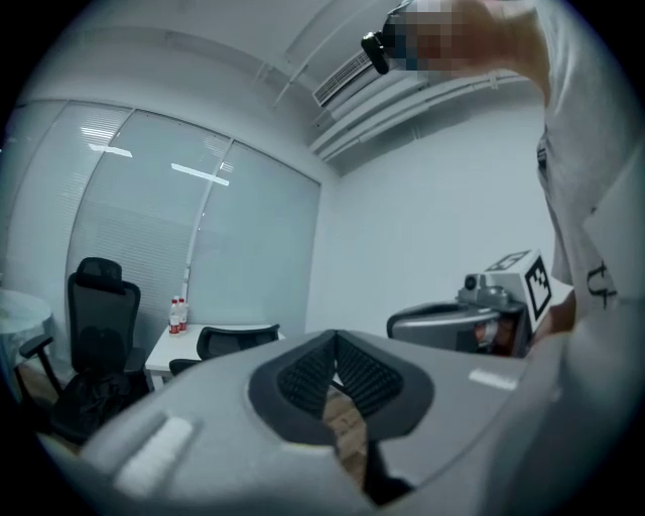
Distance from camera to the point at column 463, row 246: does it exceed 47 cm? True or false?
true
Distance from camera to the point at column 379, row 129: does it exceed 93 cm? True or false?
true
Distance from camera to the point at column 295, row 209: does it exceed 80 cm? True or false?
true
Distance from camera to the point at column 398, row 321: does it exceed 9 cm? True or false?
true
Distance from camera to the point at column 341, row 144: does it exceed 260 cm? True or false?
false
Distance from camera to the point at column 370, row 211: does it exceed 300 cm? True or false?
false
